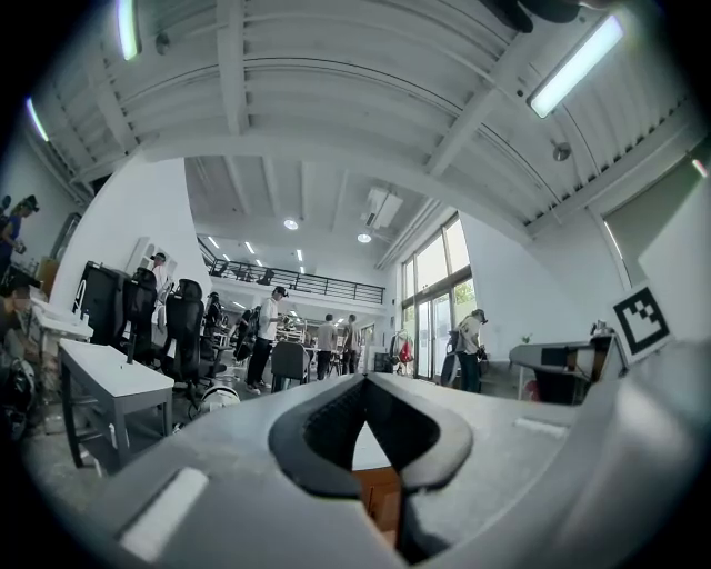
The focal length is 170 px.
Distance (the surface at (477, 256), the surface at (272, 233)) ... 7.42m.
the surface at (287, 199) camera range ... 5.82m.
measured depth of the surface at (362, 171) ... 1.30m.
